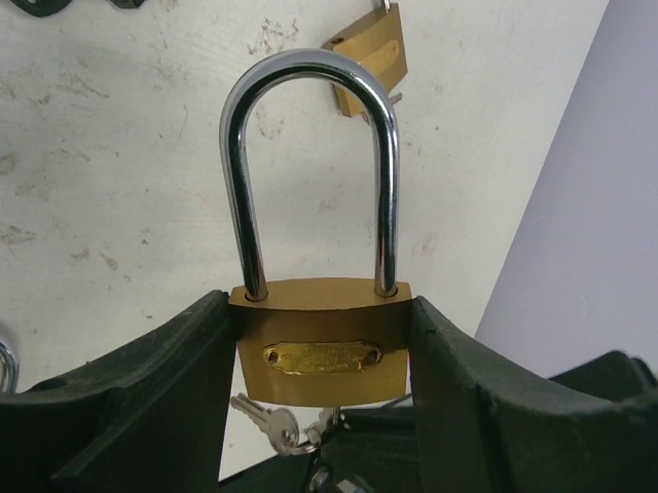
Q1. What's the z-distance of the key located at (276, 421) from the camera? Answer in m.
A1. 0.174 m

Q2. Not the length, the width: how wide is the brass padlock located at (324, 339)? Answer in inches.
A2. 1.8 in

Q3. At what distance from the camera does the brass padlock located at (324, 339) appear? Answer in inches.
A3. 5.0 in

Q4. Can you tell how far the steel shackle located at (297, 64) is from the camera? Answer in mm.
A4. 111 mm

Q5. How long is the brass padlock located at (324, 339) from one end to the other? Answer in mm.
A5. 99 mm

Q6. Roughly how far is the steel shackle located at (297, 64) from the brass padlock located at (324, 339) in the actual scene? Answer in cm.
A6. 7.4 cm

